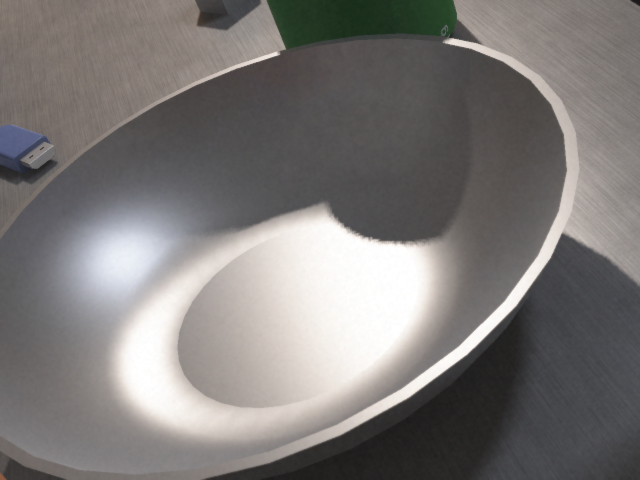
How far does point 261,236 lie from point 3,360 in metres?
0.09

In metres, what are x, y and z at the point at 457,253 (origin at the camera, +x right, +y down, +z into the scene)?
(0.041, 0.004, 0.284)

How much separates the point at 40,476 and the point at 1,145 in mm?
204

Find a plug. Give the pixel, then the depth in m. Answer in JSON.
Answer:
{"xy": [23, 148], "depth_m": 0.428}

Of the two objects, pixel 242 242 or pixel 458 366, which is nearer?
pixel 458 366

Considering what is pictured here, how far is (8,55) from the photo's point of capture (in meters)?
0.55

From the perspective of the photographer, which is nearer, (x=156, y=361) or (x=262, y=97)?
(x=156, y=361)

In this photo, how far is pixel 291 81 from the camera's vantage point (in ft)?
1.11

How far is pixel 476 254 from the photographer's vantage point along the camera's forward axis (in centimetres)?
27.6

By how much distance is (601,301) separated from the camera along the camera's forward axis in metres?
0.26

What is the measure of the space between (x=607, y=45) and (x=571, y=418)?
0.17 m

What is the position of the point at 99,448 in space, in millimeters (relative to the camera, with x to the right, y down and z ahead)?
(-57, 54, 250)

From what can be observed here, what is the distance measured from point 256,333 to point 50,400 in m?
0.06

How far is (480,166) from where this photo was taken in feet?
0.96

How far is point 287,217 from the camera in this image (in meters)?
0.33

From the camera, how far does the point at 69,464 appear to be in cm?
22.9

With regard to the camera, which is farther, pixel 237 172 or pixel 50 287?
pixel 237 172

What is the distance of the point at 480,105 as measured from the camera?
0.29 m
